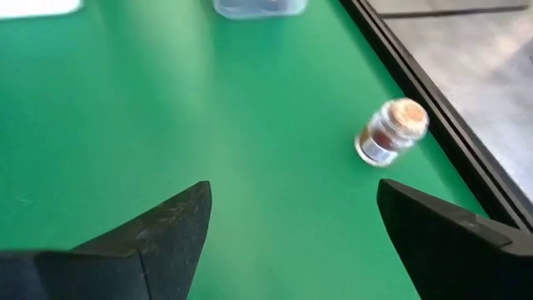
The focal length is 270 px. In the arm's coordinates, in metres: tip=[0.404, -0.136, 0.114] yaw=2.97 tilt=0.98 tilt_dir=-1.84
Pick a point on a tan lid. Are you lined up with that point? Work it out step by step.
Tan lid: at (408, 115)
Going straight down, the gripper lands at: (256, 259)
Offset right in the picture ~ 0.111 m
Offset up in the picture ~ 0.097 m
Picture right, in the arm's axes = (cos(yaw), sin(yaw)) = (cos(2.97), sin(2.97)) = (-0.985, 0.171)
Picture up, in the arm's axes = (-sin(yaw), cos(yaw)) = (-0.171, -0.985)
Move = offset right * picture right + offset up * picture up = 0.111 * (-0.985, 0.171) + 0.097 * (-0.171, -0.985) = (-0.126, -0.077) m
Goal = tip + move = (0.404, -0.136) + (-0.126, -0.077) = (0.278, -0.213) m
Distance to move = sqrt((-0.126)**2 + (-0.077)**2) = 0.148 m
Lined up (within 0.02 m)? 0.148 >= 0.02, so no
